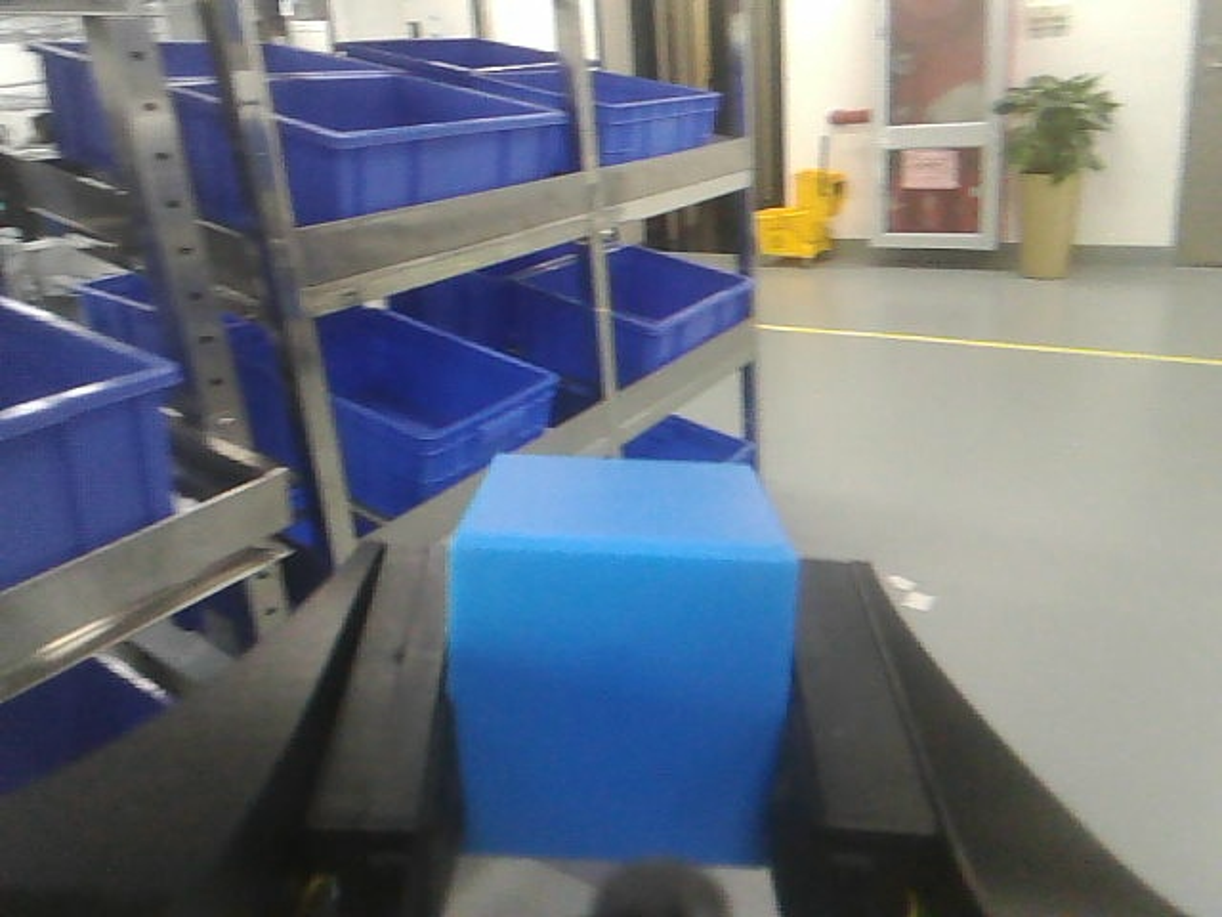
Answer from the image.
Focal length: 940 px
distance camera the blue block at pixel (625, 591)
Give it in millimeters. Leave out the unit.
89
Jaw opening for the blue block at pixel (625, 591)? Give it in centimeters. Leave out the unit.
3.3
